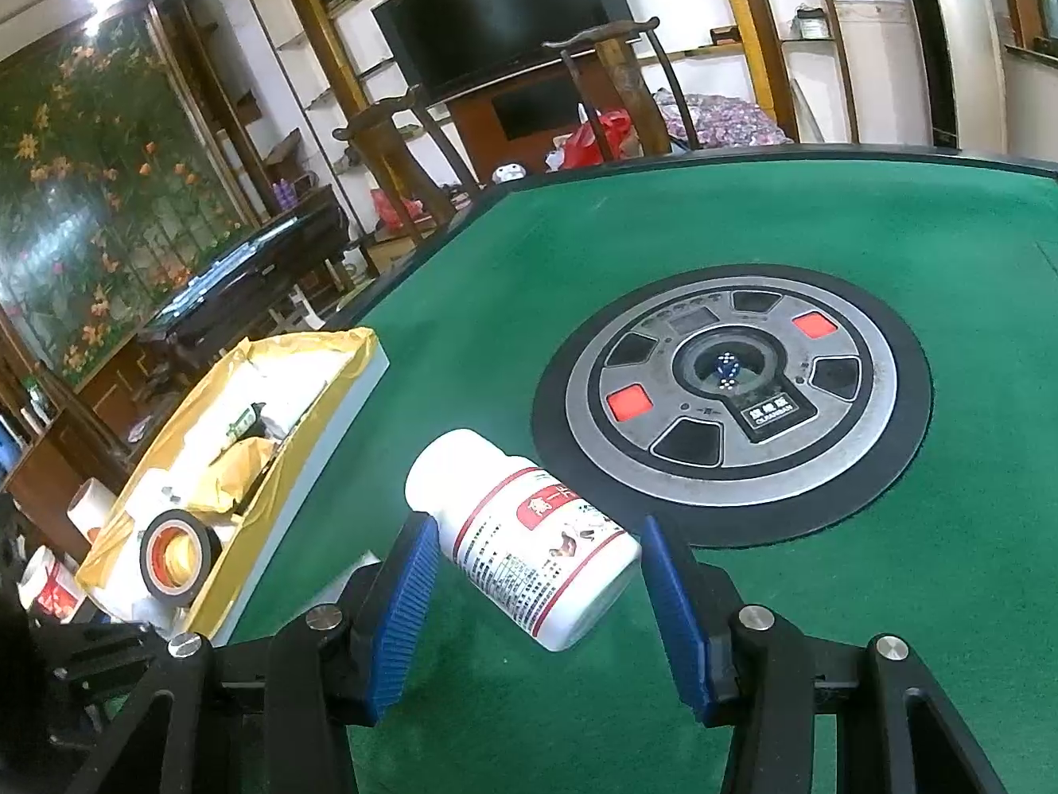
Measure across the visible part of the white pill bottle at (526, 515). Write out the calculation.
True size ≈ 3.2 cm
Endpoints: (471, 582), (558, 479)
Size in pixels = √((558 - 471)² + (582 - 479)²) = 135 px
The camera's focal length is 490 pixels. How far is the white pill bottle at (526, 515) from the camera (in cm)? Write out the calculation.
Distance from the camera = focal length · true size / size in pixels = 490 · 3.2 / 135 = 11.6 cm
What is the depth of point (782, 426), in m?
0.213
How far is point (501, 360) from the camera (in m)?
0.346
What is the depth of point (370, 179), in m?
2.711
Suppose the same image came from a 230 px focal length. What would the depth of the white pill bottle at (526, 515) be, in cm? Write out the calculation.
Distance from the camera = focal length · true size / size in pixels = 230 · 3.2 / 135 = 5.5 cm
